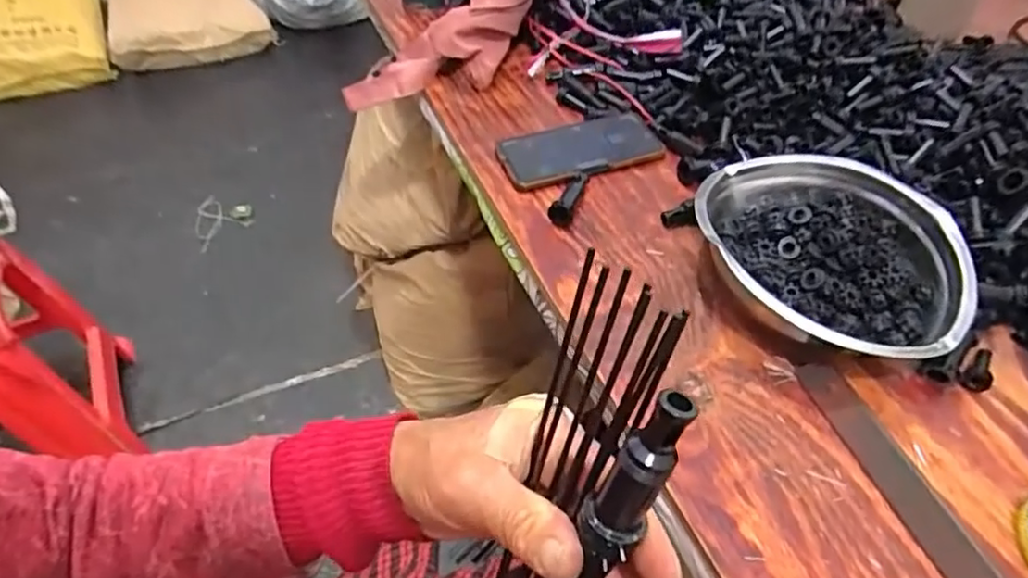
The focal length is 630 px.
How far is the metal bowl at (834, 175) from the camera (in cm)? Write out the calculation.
Opposite edges: (698, 228), (976, 279)
Physical size parallel to the image plane ≈ 23.0 cm
Size in the image = √((976 − 698)² + (279 − 228)²) = 283 px
Depth = focal length × physical size ÷ size in the image = 630 × 23.0 ÷ 283 = 51.2 cm
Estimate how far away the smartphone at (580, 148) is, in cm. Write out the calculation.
Opposite edges: (504, 168), (653, 133)
Physical size parallel to the image plane ≈ 15.6 cm
Size in the image = √((653 − 504)² + (168 − 133)²) = 153 px
Depth = focal length × physical size ÷ size in the image = 630 × 15.6 ÷ 153 = 64.2 cm
